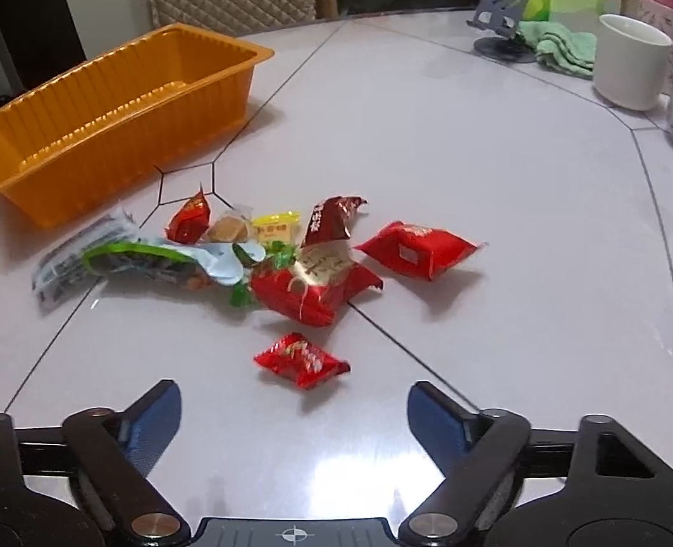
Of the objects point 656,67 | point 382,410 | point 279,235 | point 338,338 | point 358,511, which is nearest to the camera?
point 358,511

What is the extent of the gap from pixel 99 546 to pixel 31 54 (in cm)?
342.1

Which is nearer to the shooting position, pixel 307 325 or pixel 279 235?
pixel 307 325

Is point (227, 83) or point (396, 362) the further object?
point (227, 83)

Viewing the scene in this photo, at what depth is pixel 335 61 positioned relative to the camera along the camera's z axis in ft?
1.714

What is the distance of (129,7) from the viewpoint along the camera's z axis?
120.9 cm

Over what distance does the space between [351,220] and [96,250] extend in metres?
0.166

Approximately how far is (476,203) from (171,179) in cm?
24.6

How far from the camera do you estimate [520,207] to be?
322mm

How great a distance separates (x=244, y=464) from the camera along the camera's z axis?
0.692 feet

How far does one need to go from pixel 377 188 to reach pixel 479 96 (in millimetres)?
188

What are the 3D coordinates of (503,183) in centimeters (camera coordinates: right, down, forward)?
(12.8, -6.8, 34.2)

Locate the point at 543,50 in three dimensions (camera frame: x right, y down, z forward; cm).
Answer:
(24.3, -25.4, 46.4)

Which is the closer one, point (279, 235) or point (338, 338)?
point (338, 338)

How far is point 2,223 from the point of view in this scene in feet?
1.199

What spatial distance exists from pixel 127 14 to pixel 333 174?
4.278 ft

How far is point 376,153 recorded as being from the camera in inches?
14.84

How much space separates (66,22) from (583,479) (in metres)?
3.254

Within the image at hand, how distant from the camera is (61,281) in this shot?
0.926ft

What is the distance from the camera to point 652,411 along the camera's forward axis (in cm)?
20.7

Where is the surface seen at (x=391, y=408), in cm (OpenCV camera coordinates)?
(2.8, 6.7, 22.8)

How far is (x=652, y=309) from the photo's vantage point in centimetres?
25.1

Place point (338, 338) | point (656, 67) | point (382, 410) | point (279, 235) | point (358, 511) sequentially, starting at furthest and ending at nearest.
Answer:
point (656, 67) > point (279, 235) > point (338, 338) > point (382, 410) > point (358, 511)
